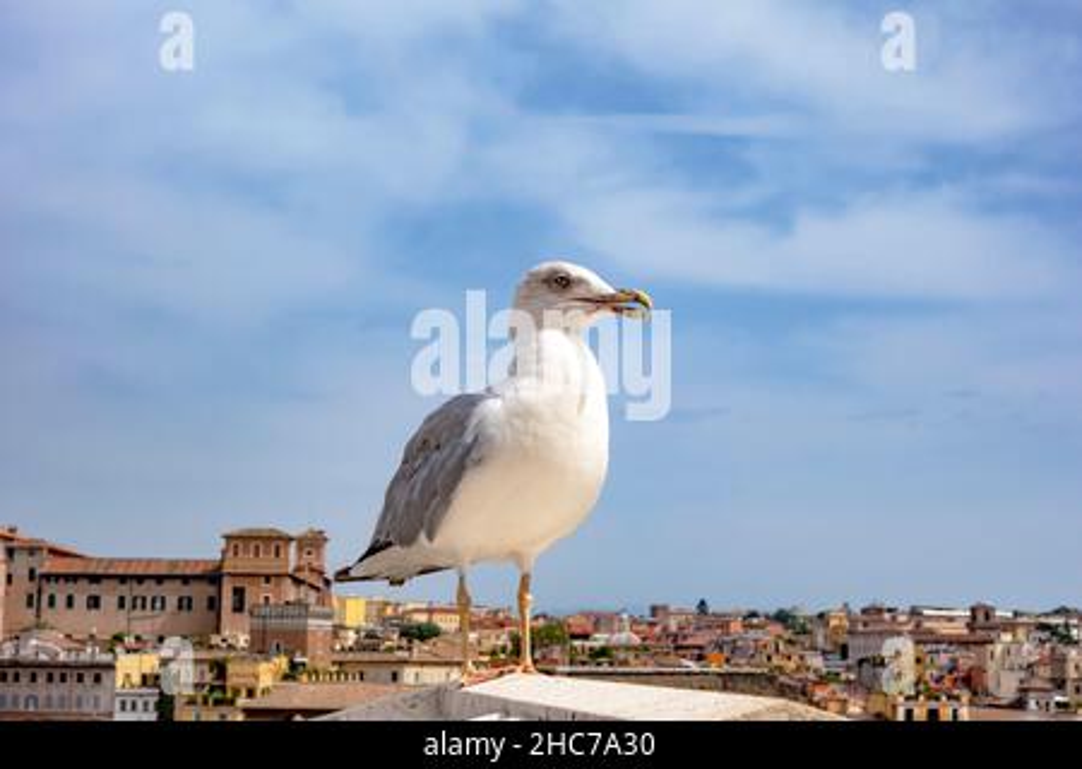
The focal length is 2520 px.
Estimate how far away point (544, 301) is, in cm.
238.0
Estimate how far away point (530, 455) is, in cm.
234.0
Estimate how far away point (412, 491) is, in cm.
248.0
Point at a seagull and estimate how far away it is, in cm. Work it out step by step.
Position in the image: (508, 450)
Endpoints: (465, 671), (604, 282)
Apparent span = √((604 - 465)² + (671 - 282)²) = 413 px
Physical span ≈ 39.0 cm
Distance from the camera = focal length × physical span / apparent span = 2520 × 39.0 / 413 = 238.0 cm
